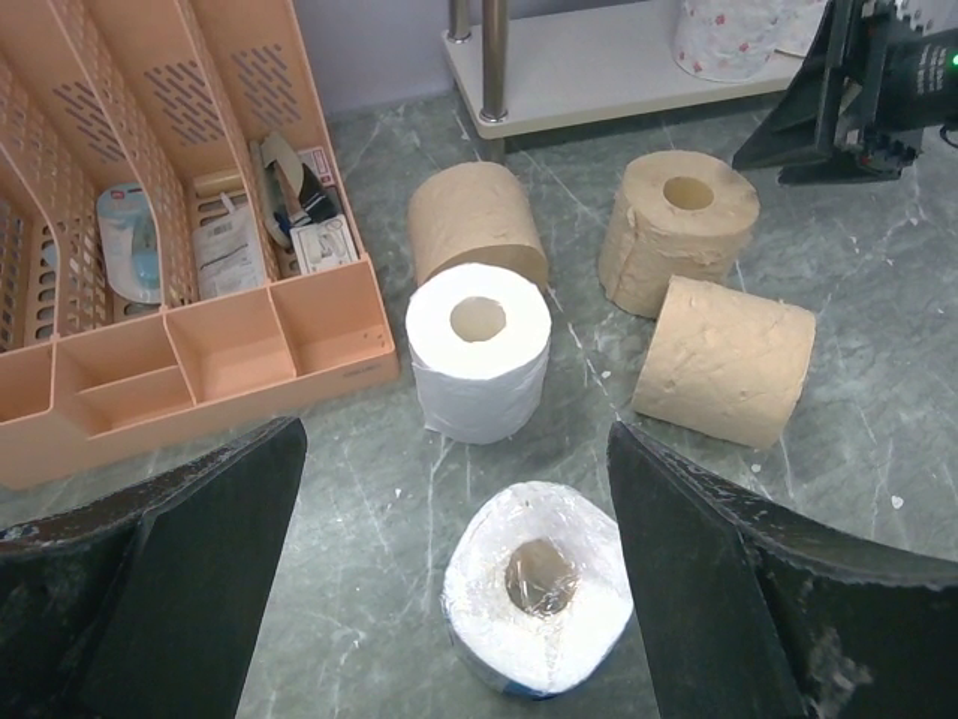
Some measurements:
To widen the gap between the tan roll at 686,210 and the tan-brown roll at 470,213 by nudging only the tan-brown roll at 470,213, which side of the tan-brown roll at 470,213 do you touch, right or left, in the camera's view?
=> Right.
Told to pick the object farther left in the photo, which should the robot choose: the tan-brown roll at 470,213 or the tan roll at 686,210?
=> The tan-brown roll.
